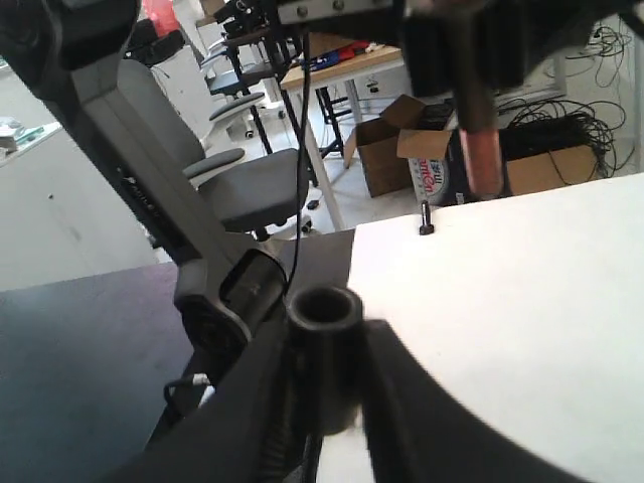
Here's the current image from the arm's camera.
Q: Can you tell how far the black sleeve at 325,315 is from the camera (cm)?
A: 11.4cm
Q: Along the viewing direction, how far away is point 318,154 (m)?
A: 2.030m
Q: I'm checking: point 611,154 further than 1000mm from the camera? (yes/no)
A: yes
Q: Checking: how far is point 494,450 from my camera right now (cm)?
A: 6.7cm
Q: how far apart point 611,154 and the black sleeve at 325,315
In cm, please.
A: 225.2cm
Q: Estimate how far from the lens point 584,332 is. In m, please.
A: 0.485m
